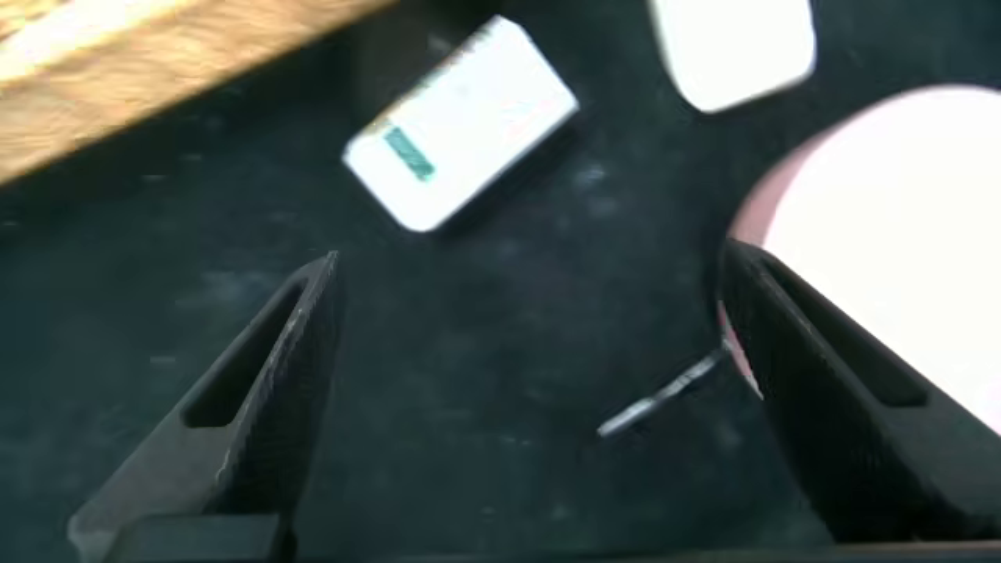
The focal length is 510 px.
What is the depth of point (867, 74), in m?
0.25
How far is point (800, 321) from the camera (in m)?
0.09
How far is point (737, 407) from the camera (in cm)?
25.8
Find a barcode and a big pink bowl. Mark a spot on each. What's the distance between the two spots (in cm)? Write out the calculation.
Barcode: pixel (410, 154), depth ≈ 18.8 cm
Big pink bowl: pixel (892, 235), depth ≈ 19.0 cm
Gap in the image plane ≈ 18.5 cm
Depth gap = 19.0 − 18.8 = 0.2 cm
Total distance = √(gap in the image plane² + depth gap²) = √(18.5² + 0.2²) = 18.5 cm
